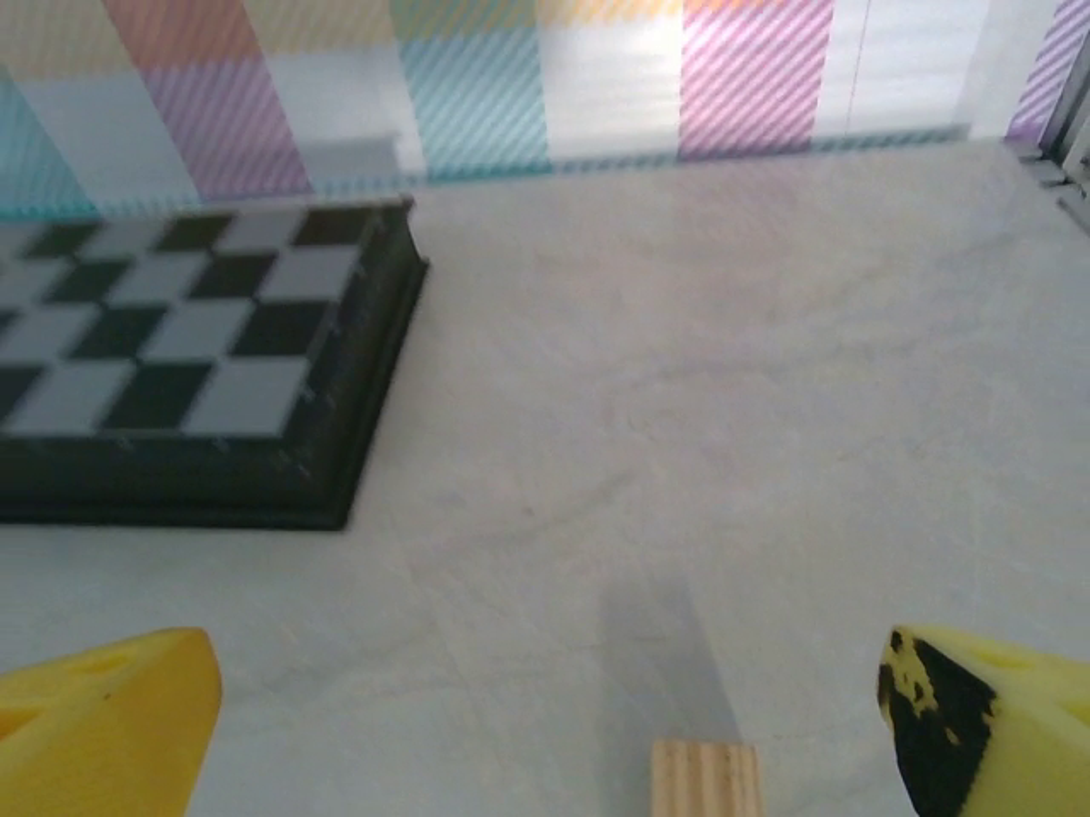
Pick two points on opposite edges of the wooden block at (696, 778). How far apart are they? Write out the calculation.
True size ≈ 2.8 cm
Edges: (653, 778), (758, 778)
Size in the image = 758 - 653 = 105 px
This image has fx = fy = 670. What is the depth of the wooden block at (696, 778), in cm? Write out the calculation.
Distance from the camera = focal length · true size / size in the image = 670 · 2.8 / 105 = 17.9 cm
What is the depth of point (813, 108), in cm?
43.3
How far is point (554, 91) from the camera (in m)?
0.432
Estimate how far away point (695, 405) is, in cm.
29.1
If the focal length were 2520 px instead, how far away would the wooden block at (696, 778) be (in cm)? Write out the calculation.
Distance from the camera = focal length · true size / size in the image = 2520 · 2.8 / 105 = 67.2 cm
